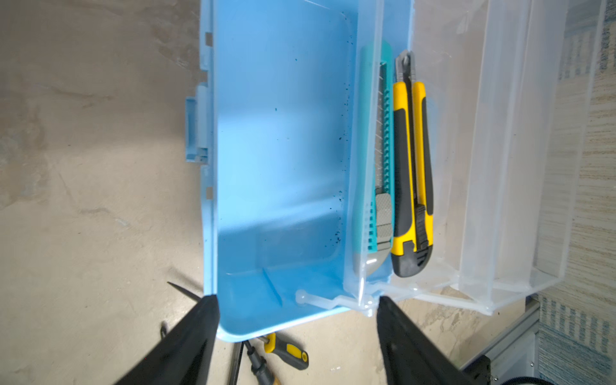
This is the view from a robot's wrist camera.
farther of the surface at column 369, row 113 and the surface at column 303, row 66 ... surface at column 303, row 66
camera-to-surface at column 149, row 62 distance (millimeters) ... 169
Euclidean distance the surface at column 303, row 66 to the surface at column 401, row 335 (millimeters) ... 214
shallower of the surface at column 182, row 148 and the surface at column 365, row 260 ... surface at column 365, row 260
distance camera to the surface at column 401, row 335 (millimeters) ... 73
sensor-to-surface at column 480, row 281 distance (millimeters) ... 154
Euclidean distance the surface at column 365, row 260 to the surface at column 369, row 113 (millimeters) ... 94
